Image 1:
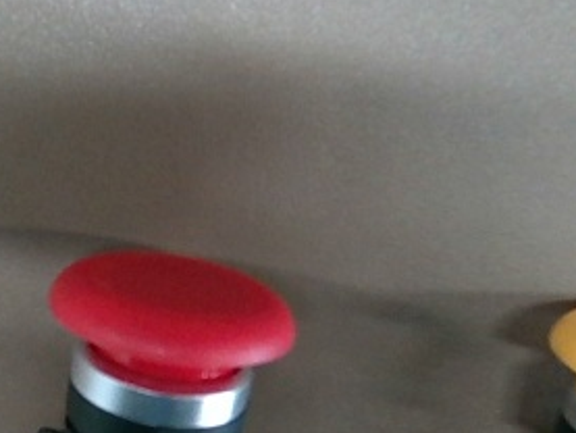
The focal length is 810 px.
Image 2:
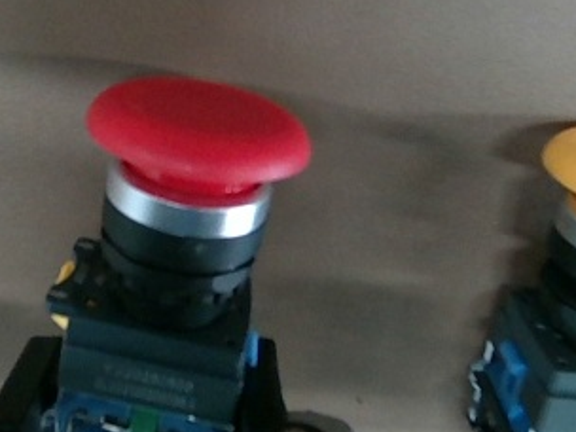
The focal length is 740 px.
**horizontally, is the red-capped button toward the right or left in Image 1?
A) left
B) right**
A

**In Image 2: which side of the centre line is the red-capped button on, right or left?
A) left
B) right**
A

